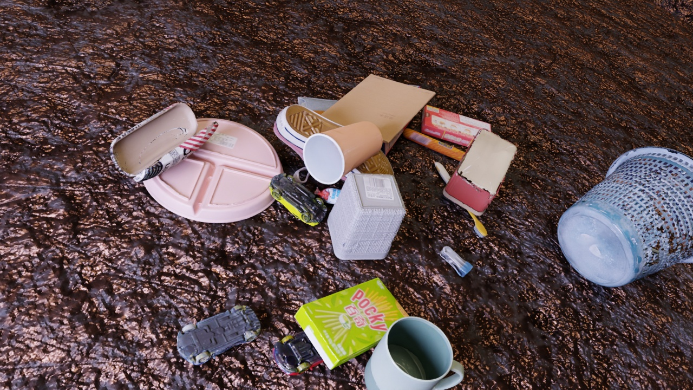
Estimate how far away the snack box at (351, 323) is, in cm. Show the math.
Endpoints: (310, 341), (393, 296)
Real size ≈ 12.8 cm
Size in pixels = √((393 − 310)² + (341 − 296)²) = 94 px
Focal length ≈ 500 px
Distance from the camera = focal length × real size ÷ size in pixels = 500 × 12.8 ÷ 94 = 68.1 cm
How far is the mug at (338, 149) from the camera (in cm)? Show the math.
Endpoints: (304, 162), (383, 141)
Real size ≈ 12.8 cm
Size in pixels = √((383 − 304)² + (162 − 141)²) = 82 px
Distance from the camera = focal length × real size ÷ size in pixels = 500 × 12.8 ÷ 82 = 78.0 cm
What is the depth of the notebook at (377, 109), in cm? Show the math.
Endpoints: (321, 114), (434, 93)
Real size ≈ 22.3 cm
Size in pixels = √((434 − 321)² + (114 − 93)²) = 115 px
Distance from the camera = focal length × real size ÷ size in pixels = 500 × 22.3 ÷ 115 = 97.0 cm
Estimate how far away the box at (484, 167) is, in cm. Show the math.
Endpoints: (501, 138), (461, 206)
Real size ≈ 14.8 cm
Size in pixels = √((501 − 461)² + (206 − 138)²) = 79 px
Distance from the camera = focal length × real size ÷ size in pixels = 500 × 14.8 ÷ 79 = 93.7 cm
